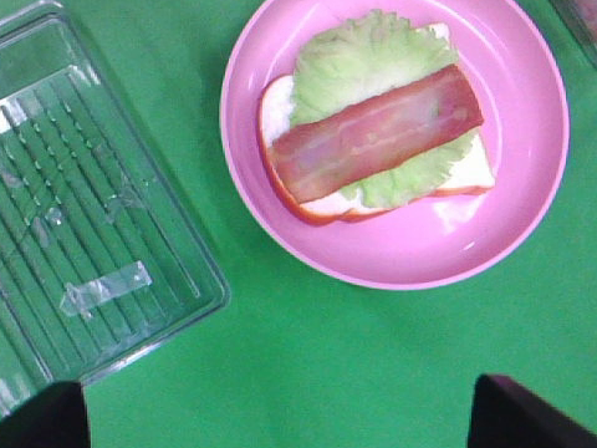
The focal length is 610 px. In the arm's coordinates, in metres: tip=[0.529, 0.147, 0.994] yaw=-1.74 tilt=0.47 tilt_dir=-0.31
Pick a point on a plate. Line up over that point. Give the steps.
Plate: pixel (433, 243)
Going straight down, the gripper lands at: (236, 352)
Gap right in the picture ≈ 0.121 m
Gap up in the picture ≈ 0.070 m
Picture right, in the arm's axes = (cos(yaw), sin(yaw)) = (cos(-1.74), sin(-1.74)) = (-0.168, -0.986)
Picture up, in the arm's axes = (-sin(yaw), cos(yaw)) = (0.986, -0.168)
Move = gap right × picture right + gap up × picture up = 0.121 × (-0.168, -0.986) + 0.070 × (0.986, -0.168) = (0.049, -0.131) m
Target = tip + move = (0.529, 0.147) + (0.049, -0.131) = (0.578, 0.016) m
Distance to move = √(0.049² + (-0.131)²) = 0.140 m
Already lined up (within 0.02 m)? 0.140 ≥ 0.02, so no
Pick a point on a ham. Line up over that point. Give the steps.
Ham: pixel (363, 141)
Going straight down, the gripper lands at: (236, 352)
Gap right in the picture ≈ 0.071 m
Gap up in the picture ≈ 0.127 m
Picture right, in the arm's axes = (cos(yaw), sin(yaw)) = (cos(-1.74), sin(-1.74)) = (-0.168, -0.986)
Picture up, in the arm's axes = (-sin(yaw), cos(yaw)) = (0.986, -0.168)
Move = gap right × picture right + gap up × picture up = 0.071 × (-0.168, -0.986) + 0.127 × (0.986, -0.168) = (0.113, -0.091) m
Target = tip + move = (0.529, 0.147) + (0.113, -0.091) = (0.642, 0.056) m
Distance to move = √(0.113² + (-0.091)²) = 0.145 m
Already lined up (within 0.02 m)? 0.145 ≥ 0.02, so no
